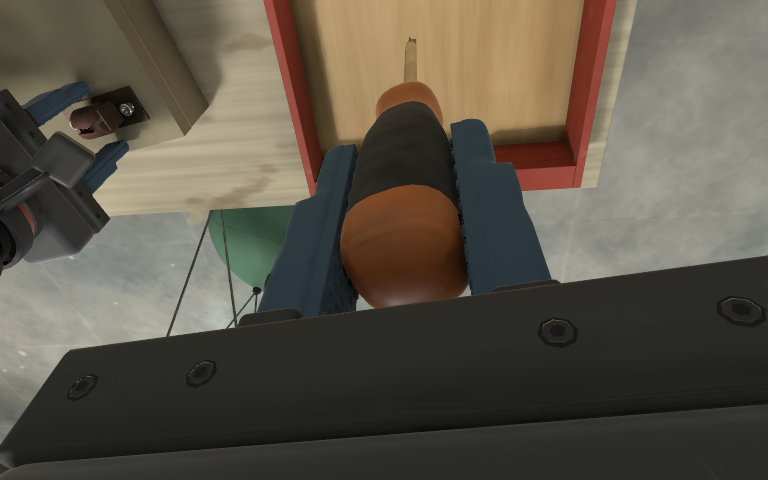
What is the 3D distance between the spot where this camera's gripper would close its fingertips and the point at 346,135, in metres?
0.352

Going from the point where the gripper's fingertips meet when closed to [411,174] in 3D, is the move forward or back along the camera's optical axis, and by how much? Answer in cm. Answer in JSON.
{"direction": "back", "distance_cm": 3.9}

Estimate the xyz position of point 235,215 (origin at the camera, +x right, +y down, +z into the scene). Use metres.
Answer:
(-0.412, -0.068, 1.278)

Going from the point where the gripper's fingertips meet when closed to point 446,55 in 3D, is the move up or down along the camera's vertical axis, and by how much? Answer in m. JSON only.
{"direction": "up", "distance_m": 0.147}

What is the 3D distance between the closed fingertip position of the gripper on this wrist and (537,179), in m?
0.335

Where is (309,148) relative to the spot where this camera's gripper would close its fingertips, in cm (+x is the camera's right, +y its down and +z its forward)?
(-8.1, -6.4, 30.2)

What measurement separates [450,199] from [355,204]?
2.3 cm

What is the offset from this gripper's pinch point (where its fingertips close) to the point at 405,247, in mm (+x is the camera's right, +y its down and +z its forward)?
(-3, 28, -50)

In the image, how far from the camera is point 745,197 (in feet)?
4.645

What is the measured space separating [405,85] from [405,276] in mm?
93

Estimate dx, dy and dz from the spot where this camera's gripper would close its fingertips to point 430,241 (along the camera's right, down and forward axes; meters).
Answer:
(0.002, 0.026, -0.050)

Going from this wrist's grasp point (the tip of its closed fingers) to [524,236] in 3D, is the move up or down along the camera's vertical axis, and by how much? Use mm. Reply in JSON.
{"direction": "down", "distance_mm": 25}

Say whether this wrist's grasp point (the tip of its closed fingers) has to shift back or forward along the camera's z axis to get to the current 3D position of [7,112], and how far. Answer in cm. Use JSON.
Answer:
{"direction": "forward", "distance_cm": 15.2}

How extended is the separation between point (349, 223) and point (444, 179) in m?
0.027

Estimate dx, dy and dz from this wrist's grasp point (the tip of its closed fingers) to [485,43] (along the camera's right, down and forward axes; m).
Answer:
(0.086, -0.155, 0.274)

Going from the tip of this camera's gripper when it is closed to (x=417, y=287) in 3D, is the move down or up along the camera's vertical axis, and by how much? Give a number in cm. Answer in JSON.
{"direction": "down", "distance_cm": 3.7}

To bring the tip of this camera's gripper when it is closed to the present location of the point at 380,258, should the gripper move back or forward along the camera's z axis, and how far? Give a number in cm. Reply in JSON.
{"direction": "back", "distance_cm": 4.8}

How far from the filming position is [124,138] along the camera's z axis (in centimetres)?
43.4

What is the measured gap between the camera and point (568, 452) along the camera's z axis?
46mm

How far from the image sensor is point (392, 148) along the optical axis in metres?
0.126
